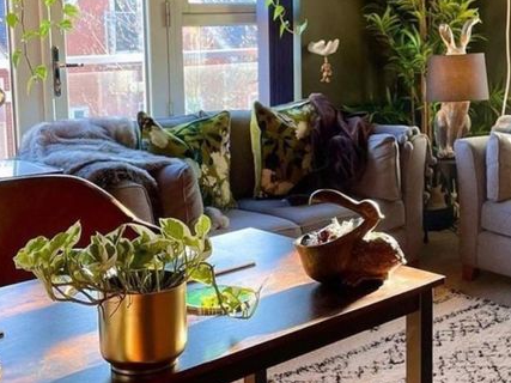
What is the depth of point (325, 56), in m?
5.158
